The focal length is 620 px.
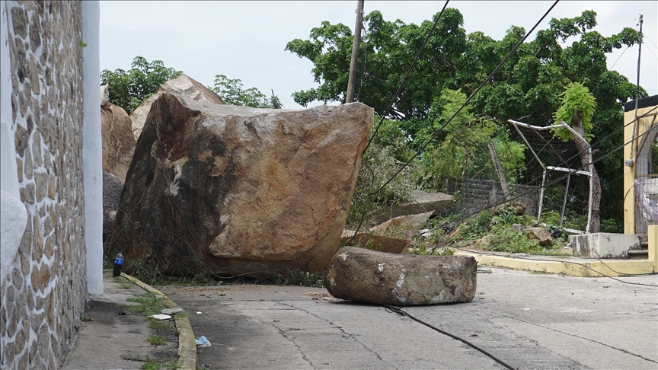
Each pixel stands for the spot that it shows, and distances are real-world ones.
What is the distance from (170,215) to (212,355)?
488 cm

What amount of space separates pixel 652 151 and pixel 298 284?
1181cm

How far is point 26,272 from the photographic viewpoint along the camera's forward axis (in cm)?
285

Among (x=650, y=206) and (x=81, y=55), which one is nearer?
(x=81, y=55)

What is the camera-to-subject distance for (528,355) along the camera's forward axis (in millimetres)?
4773

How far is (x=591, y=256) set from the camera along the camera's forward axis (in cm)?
1373

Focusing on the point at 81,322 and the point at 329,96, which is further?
the point at 329,96

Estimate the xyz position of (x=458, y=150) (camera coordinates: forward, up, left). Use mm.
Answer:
(19047, 1057, -3936)

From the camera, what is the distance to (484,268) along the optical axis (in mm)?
13211

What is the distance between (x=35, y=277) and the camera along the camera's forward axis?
306 cm

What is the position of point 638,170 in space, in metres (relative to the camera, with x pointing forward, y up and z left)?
(16.39, 0.37, -8.12)

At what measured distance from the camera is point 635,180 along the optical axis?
16281 mm

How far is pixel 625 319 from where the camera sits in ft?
21.0

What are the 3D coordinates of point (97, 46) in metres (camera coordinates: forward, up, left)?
(6.43, 1.42, 2.39)

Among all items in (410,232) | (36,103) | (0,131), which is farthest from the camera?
(410,232)

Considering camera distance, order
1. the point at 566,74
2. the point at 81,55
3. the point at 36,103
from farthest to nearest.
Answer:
the point at 566,74, the point at 81,55, the point at 36,103

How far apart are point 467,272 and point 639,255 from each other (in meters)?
8.31

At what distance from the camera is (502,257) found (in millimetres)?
13711

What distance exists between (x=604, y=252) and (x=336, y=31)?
1498 cm

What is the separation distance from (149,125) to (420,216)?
854cm

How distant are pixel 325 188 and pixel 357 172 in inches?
25.6

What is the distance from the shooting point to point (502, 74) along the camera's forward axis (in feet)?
76.5

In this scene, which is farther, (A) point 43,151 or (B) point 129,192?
(B) point 129,192
